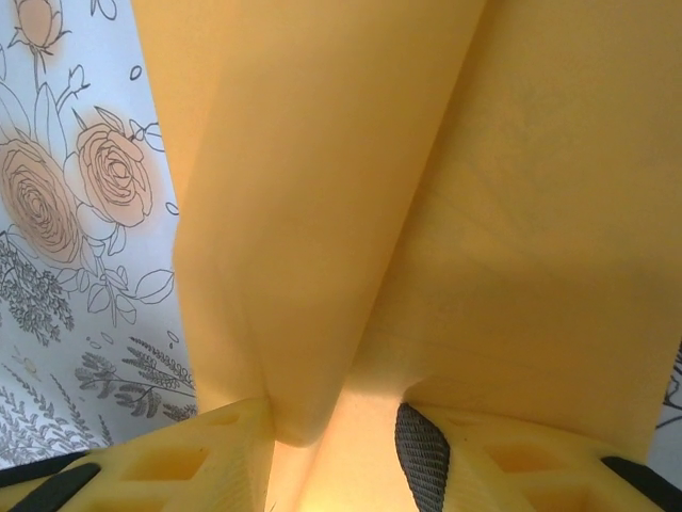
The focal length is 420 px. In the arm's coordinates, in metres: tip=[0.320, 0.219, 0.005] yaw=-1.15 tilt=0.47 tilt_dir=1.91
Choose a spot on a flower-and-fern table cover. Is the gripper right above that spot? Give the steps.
Flower-and-fern table cover: pixel (96, 373)
Where the gripper would land: (353, 408)
Offset right in the picture ≈ -0.104 m
Offset up in the picture ≈ -0.028 m, ignoring height (the point only appears above the landing spot because of the viewpoint)
Picture right, in the arm's axes = (cos(yaw), sin(yaw)) = (cos(-1.15), sin(-1.15)) = (0.408, -0.913)
Picture up, in the arm's axes = (-sin(yaw), cos(yaw)) = (0.913, 0.408)
Move = offset right × picture right + offset up × picture up = -0.104 × (0.408, -0.913) + (-0.028) × (0.913, 0.408) = (-0.068, 0.084) m
New position = tip + move = (0.320, 0.219) + (-0.068, 0.084) = (0.252, 0.303) m
Distance to move = √((-0.068)² + 0.084²) = 0.108 m
Lined up (within 0.02 m)? 0.108 ≥ 0.02, so no
